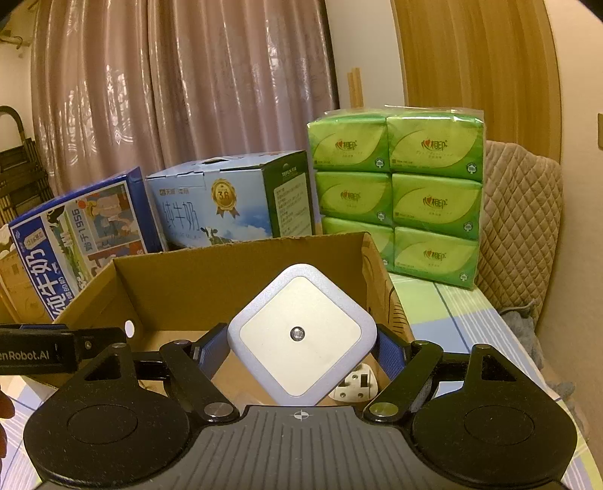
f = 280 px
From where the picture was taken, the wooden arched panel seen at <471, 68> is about 403 millimetres away.
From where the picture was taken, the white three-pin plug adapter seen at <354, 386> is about 250 millimetres away.
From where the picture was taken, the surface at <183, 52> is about 973 millimetres away.
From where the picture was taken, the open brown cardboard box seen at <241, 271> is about 318 millimetres away.
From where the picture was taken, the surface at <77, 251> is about 363 millimetres away.
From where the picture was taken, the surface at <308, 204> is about 443 millimetres away.
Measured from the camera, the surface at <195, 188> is 389 millimetres away.
